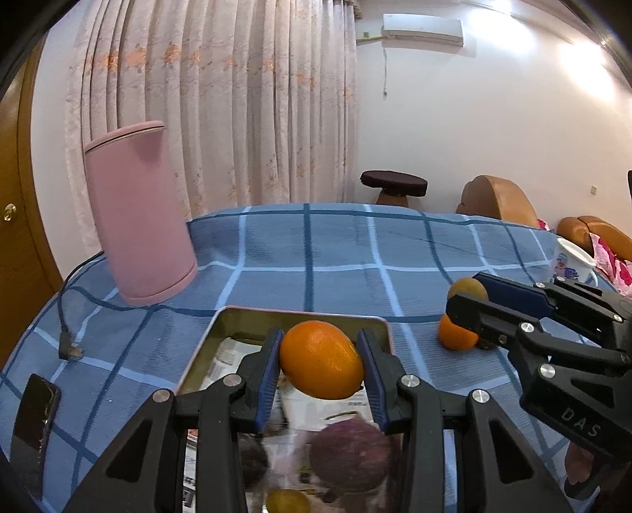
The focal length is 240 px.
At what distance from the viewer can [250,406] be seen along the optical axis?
6.9 cm

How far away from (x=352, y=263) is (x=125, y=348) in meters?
0.32

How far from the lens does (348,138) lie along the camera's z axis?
6.964 ft

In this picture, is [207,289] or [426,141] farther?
[426,141]

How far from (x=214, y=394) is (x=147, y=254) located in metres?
0.26

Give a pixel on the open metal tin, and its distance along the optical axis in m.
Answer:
(222, 328), 0.206 m

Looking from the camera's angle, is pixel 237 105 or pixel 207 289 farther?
pixel 237 105

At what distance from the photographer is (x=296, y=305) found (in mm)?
280

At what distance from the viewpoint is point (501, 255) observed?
371 mm

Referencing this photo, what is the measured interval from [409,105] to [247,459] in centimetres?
274.2

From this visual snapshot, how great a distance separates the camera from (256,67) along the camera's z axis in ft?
3.08

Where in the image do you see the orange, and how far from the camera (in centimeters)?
[320,364], 9.4 centimeters

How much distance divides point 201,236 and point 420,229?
0.37 metres

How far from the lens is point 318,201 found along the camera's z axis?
2042 millimetres

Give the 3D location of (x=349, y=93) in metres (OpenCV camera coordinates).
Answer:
(0.299, -1.727, 1.867)

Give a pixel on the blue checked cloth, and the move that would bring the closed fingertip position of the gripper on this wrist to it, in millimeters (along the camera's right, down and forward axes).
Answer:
(336, 252), offset (27, -64, 234)

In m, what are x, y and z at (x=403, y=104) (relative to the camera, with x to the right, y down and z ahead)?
(0.870, -1.713, 1.940)

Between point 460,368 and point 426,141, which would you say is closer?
point 460,368

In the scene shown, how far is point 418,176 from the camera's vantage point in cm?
228.1

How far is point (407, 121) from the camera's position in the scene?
79.83 inches
